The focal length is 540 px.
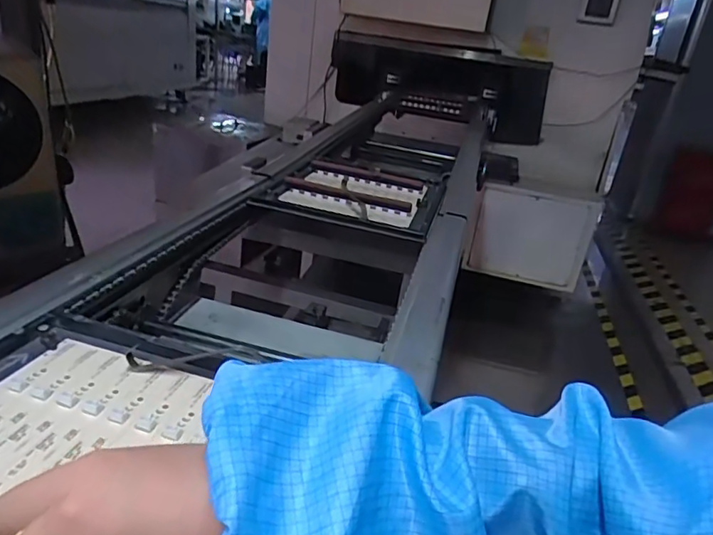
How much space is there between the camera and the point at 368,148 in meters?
1.397

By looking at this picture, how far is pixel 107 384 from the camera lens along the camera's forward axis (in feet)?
1.273

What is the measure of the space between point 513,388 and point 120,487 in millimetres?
2028

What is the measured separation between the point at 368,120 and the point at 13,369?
1.183 metres

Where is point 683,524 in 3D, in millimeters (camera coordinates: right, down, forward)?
(143, 113, 235)

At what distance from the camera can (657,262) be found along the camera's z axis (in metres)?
2.580

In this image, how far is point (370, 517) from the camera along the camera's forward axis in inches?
9.48

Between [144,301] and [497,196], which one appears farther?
[497,196]

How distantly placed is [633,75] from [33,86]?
1613 millimetres

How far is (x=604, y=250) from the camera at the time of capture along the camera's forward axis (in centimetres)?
271.6

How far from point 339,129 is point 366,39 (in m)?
0.502

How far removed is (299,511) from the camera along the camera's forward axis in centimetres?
22.8

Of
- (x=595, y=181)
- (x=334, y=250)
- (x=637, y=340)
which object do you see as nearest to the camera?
(x=334, y=250)

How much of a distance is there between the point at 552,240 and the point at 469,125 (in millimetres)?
481

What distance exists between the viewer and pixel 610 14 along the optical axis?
1484mm

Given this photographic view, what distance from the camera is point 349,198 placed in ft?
2.677

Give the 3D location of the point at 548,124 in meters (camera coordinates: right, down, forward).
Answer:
(0.604, -0.448, 1.680)

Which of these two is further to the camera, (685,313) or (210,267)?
(685,313)

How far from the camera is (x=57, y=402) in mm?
361

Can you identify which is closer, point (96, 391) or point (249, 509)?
point (249, 509)

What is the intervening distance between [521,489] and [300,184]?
64.3 centimetres

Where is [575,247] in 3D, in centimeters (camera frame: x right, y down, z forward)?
(74.5, -6.9, 182.1)

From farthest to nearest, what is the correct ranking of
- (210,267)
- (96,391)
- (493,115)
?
1. (493,115)
2. (210,267)
3. (96,391)
